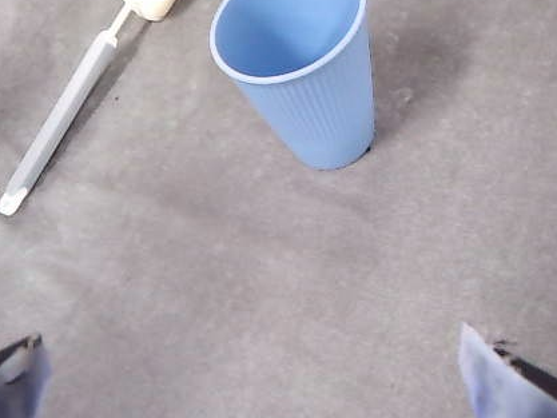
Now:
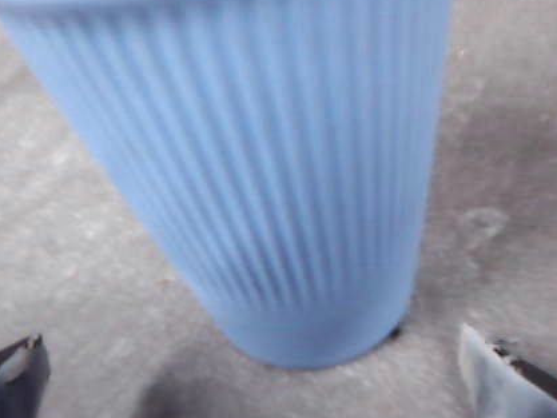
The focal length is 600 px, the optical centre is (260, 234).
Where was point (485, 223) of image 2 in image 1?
[404, 95]
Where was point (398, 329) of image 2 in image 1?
[369, 147]
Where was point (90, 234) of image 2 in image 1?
[225, 125]
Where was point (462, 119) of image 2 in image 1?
[395, 39]
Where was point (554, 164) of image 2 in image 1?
[435, 61]
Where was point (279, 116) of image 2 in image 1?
[320, 97]
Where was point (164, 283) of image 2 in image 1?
[268, 143]
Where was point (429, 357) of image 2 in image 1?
[381, 156]
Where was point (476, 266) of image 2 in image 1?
[399, 116]
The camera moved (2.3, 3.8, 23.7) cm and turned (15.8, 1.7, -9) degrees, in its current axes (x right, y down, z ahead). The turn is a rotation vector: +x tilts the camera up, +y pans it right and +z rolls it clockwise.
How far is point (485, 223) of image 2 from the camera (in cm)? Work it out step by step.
Same point in image 1: (404, 95)
Lens distortion: small
Corrected for the turn = (404, 95) rotated by (-15.8, -1.7, 9) degrees = (389, 285)
Shift in x = 389 − 485 = -96 px
Pixels from centre = 389 − 260 = 129 px
Depth = (focal length × move right − pixels from centre × move ahead) / shift = (600 × 2.3 − 129 × 23.7) / (-96) = (1380 − 3057.3) / (-96) = -1677.3 / (-96) = 17.5 cm
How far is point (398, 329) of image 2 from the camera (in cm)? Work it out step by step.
Same point in image 1: (369, 147)
Lens distortion: small
Corrected for the turn = (369, 147) rotated by (-15.8, -1.7, 9) degrees = (350, 330)
Shift in x = 350 − 398 = -48 px
Pixels from centre = 350 − 260 = 90 px
Depth = (focal length × move right − pixels from centre × move ahead) / shift = (600 × 2.3 − 90 × 23.7) / (-48) = (1380 − 2133) / (-48) = -753 / (-48) = 15.7 cm
